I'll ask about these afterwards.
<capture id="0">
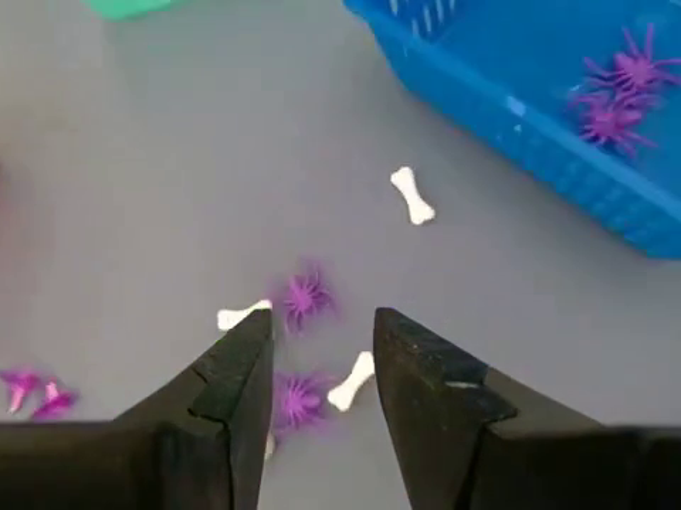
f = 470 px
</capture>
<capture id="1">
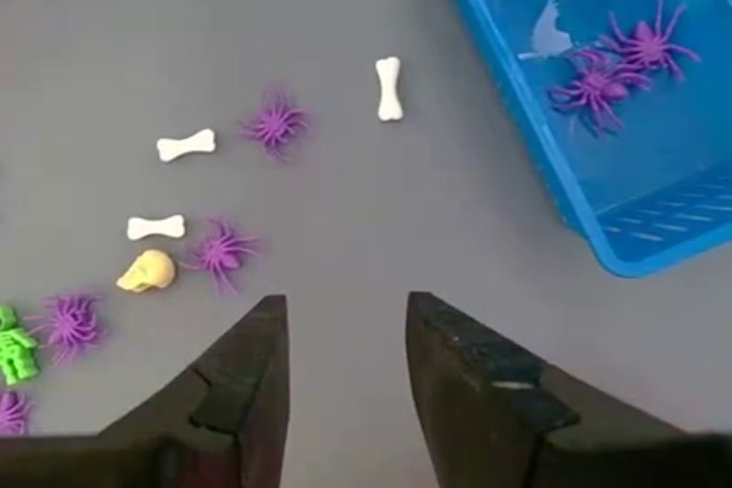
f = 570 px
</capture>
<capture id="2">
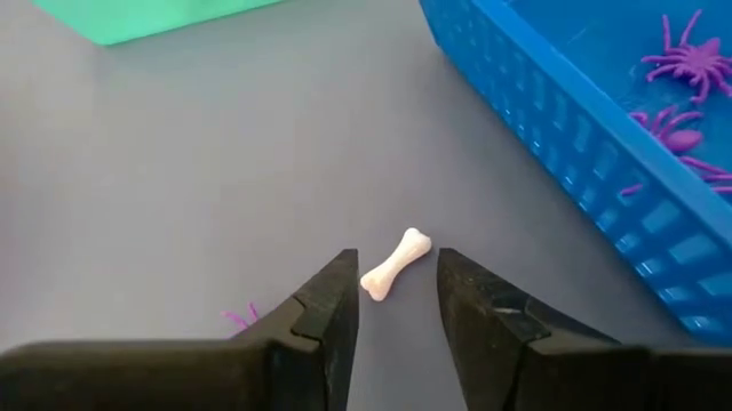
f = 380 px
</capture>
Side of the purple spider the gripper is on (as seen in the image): left
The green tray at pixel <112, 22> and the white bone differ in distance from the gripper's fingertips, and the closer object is the white bone.
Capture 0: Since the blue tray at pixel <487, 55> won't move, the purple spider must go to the right in the image to meet it.
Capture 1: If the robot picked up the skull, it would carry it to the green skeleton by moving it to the left in the frame.
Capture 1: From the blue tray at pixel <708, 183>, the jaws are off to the left as seen in the photo.
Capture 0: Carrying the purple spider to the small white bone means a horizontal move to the right in the frame.
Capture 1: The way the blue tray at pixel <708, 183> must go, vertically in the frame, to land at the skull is down.
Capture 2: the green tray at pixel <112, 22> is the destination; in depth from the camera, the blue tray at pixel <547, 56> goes farther
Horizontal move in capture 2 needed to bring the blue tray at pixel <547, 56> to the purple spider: right.
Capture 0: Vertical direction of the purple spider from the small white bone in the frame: down
